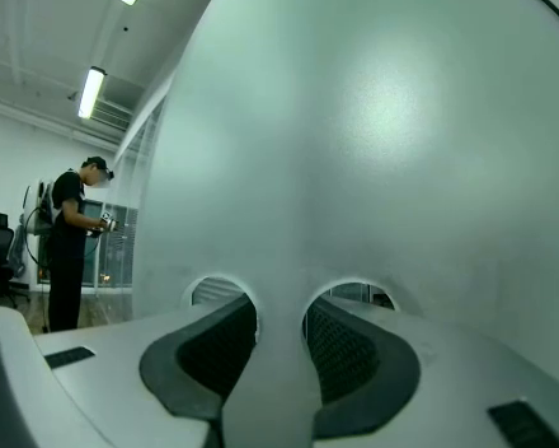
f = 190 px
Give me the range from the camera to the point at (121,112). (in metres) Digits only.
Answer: 2.669
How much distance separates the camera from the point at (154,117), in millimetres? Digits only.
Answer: 1472
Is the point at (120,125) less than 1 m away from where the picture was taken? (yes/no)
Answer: No.
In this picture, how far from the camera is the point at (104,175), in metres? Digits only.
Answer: 1.339
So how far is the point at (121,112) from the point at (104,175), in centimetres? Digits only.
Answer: 259.7
